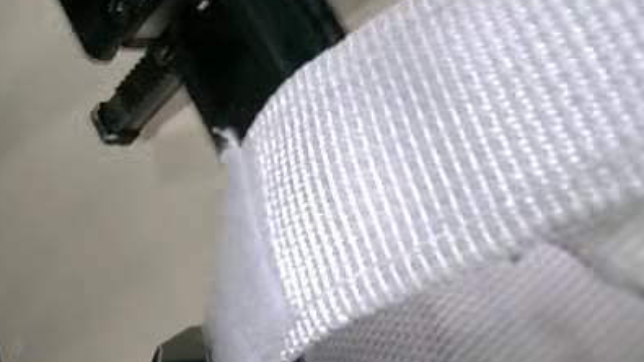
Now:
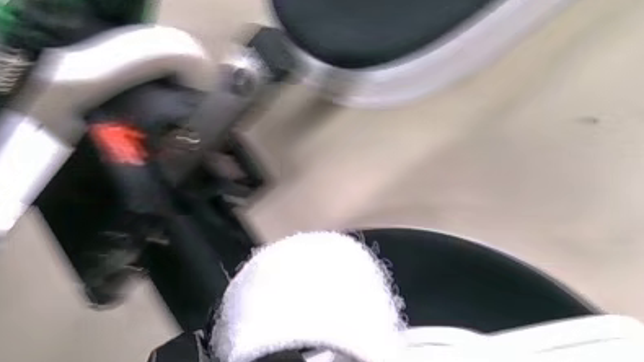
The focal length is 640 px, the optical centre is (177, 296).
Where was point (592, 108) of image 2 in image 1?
out of view
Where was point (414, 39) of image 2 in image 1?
out of view
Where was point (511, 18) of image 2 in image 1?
out of view
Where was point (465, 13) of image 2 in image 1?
out of view
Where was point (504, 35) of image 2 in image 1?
out of view
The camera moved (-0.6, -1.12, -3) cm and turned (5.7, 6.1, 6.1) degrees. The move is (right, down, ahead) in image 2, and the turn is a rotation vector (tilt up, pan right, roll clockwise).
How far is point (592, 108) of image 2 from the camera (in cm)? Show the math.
Match in image 1: out of view, so can't triangulate
Depth ≈ 19.0 cm
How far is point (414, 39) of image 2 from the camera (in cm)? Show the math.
Match in image 1: out of view, so can't triangulate
Depth ≈ 20.4 cm
